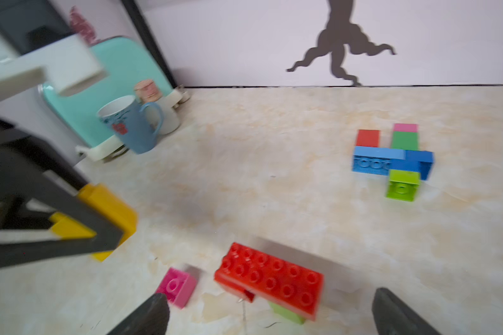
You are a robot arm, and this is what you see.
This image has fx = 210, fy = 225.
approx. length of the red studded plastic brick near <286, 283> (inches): 3.8
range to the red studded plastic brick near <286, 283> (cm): 18.6
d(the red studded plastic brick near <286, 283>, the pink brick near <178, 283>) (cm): 13.9
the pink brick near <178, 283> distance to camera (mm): 249
